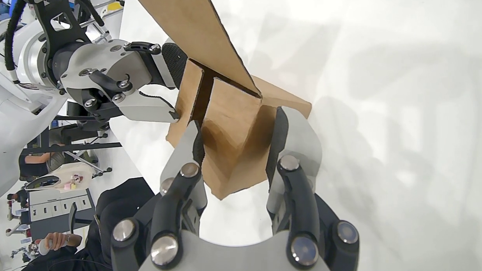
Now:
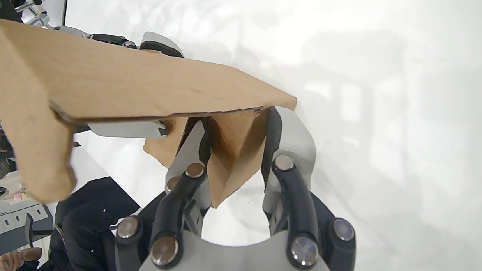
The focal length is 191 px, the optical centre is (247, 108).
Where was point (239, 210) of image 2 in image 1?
[251, 220]
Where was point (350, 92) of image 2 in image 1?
[370, 103]
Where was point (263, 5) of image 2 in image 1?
[282, 14]
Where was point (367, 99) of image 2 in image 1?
[390, 111]
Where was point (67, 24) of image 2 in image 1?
[117, 37]
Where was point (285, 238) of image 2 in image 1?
on the gripper
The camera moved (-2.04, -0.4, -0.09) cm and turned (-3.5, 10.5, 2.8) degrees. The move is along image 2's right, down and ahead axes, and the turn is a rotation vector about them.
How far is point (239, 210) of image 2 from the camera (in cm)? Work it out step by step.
Same point in image 1: (251, 220)
Lens distortion: small
With the camera's turn undone = (251, 220) rotated by (3.5, -10.5, -2.8) degrees = (221, 206)
Parallax in x = 221 − 239 = -18 px
Pixels from centre = 221 − 247 = -26 px
Depth = (focal length × move right − pixels from centre × move ahead) ÷ parallax = (191 × (-2.04) − (-26) × (-0.09)) ÷ (-18) = (-389.64 − 2.34) ÷ (-18) = -391.98 ÷ (-18) = 21.8 cm
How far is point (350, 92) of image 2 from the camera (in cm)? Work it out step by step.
Same point in image 1: (370, 103)
Lens distortion: small
With the camera's turn undone = (370, 103) rotated by (3.5, -10.5, -2.8) degrees = (325, 88)
Parallax in x = 325 − 350 = -25 px
Pixels from centre = 325 − 247 = 78 px
Depth = (focal length × move right − pixels from centre × move ahead) ÷ parallax = (191 × (-2.04) − 78 × (-0.09)) ÷ (-25) = (-389.64 − (-7.02)) ÷ (-25) = -382.62 ÷ (-25) = 15.3 cm
